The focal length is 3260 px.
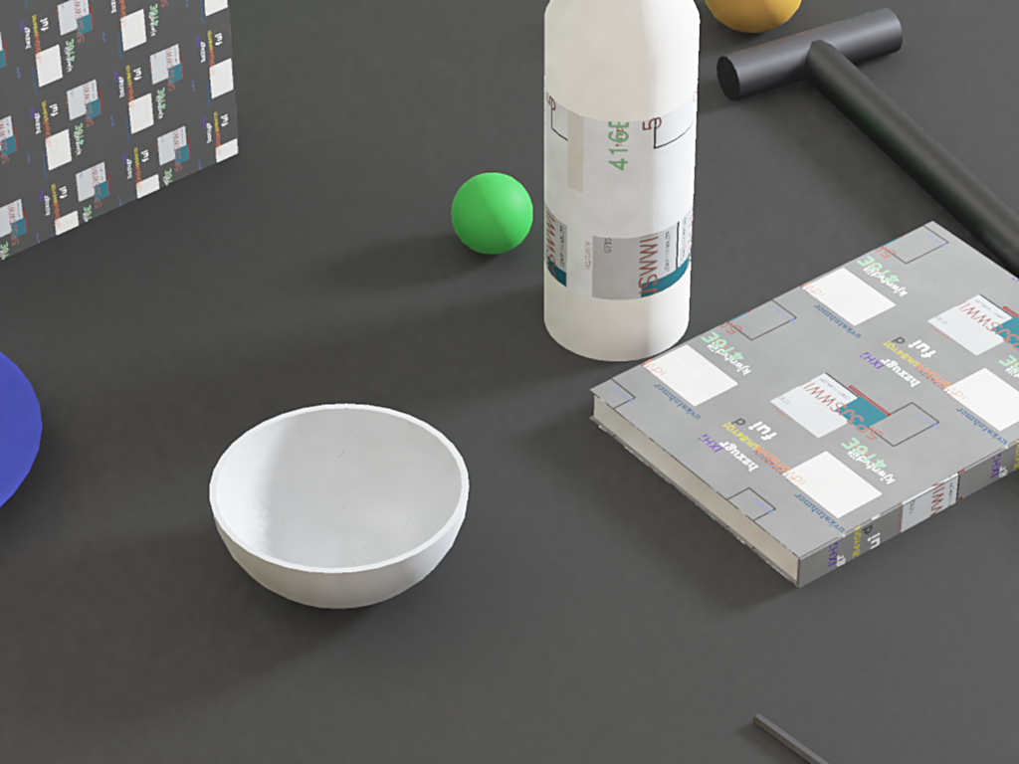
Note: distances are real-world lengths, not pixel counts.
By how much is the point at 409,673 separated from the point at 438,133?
0.441m

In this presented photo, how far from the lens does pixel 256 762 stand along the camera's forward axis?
146.9 centimetres

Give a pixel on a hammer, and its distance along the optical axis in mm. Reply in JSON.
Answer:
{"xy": [875, 115], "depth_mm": 1829}

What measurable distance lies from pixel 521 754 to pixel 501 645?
0.072m

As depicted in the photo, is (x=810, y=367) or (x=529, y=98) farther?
(x=529, y=98)

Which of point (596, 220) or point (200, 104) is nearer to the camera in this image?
point (596, 220)

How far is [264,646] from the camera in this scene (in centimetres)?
152.8

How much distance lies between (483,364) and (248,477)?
0.561 feet

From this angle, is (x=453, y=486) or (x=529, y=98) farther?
(x=529, y=98)

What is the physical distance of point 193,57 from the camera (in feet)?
5.849

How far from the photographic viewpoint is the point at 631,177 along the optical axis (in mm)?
1621

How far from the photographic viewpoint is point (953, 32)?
193.6 centimetres

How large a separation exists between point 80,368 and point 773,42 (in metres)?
0.461

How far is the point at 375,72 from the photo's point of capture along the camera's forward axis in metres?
1.907

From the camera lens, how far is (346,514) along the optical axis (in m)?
1.593

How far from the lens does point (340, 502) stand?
159.6 centimetres

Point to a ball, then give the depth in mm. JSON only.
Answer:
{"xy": [492, 213], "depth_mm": 1737}

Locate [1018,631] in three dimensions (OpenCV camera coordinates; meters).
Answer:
(0.239, 0.117, 1.533)

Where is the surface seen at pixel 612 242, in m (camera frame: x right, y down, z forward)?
(0.052, -0.071, 1.646)
